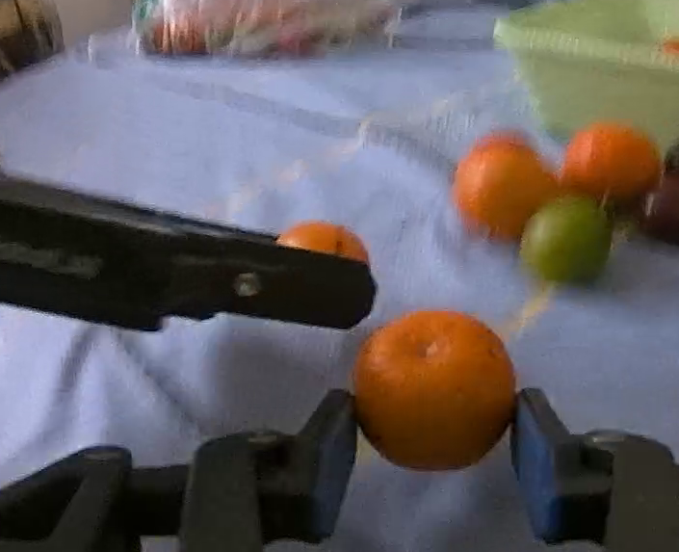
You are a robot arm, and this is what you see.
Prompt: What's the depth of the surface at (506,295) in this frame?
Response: Approximately 232mm.

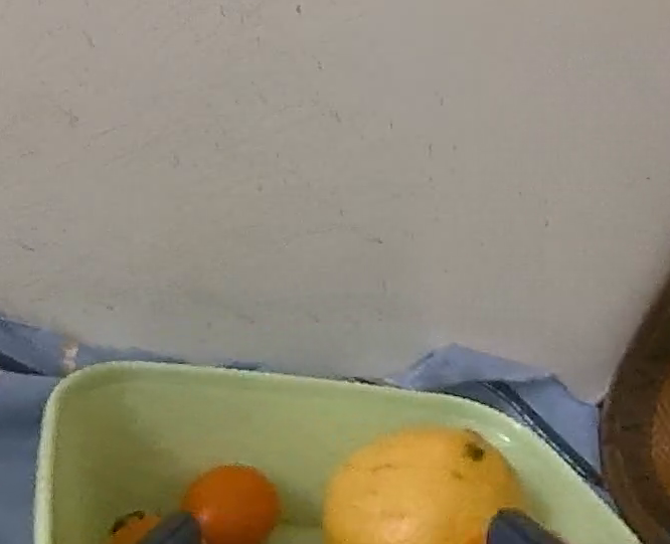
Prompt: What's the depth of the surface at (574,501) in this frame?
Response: Approximately 232mm.

